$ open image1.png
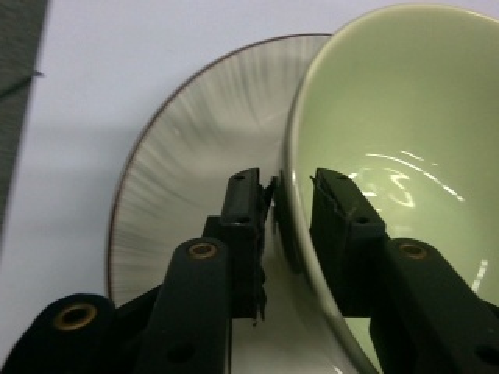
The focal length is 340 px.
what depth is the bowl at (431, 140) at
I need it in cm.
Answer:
15.3 centimetres
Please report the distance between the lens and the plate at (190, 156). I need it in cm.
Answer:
12.6 centimetres
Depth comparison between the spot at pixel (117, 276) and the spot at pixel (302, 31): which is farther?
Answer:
The spot at pixel (302, 31)
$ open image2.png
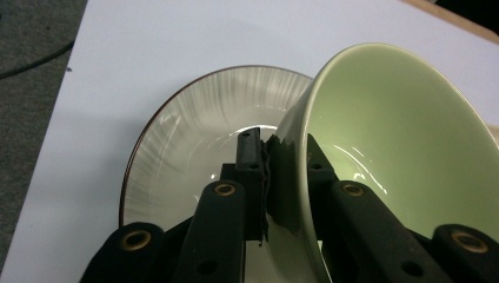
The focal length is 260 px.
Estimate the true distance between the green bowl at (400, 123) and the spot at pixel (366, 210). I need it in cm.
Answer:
12.9 centimetres
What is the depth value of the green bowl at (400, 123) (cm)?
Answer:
16.6 centimetres
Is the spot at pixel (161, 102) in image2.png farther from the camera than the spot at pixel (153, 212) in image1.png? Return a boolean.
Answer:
True
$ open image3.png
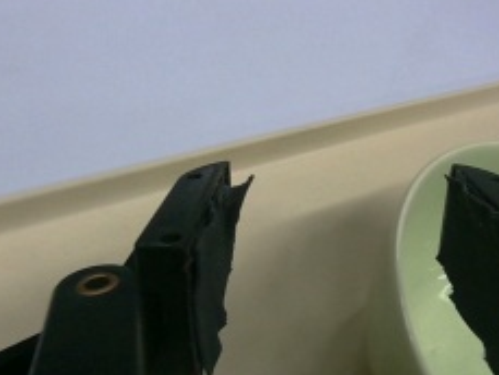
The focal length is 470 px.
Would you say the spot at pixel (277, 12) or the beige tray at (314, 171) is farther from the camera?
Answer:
The spot at pixel (277, 12)
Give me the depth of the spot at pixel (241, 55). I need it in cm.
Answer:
25.4 centimetres
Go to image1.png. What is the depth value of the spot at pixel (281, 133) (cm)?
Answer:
14.8 centimetres
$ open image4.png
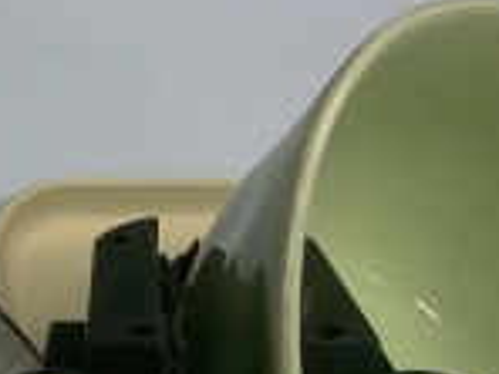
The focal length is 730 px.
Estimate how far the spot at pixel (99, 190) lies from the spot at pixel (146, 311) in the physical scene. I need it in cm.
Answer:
14.5 centimetres
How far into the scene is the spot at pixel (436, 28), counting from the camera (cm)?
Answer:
13.3 centimetres
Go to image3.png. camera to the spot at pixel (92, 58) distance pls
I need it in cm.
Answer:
23.1 centimetres
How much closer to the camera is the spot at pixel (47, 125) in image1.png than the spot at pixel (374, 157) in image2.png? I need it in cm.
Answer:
4.3 centimetres
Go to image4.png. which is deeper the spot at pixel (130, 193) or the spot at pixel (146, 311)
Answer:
The spot at pixel (130, 193)
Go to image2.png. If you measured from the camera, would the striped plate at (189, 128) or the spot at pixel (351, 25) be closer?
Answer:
The striped plate at (189, 128)
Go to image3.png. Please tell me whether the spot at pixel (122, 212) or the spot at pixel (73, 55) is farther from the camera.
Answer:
The spot at pixel (73, 55)
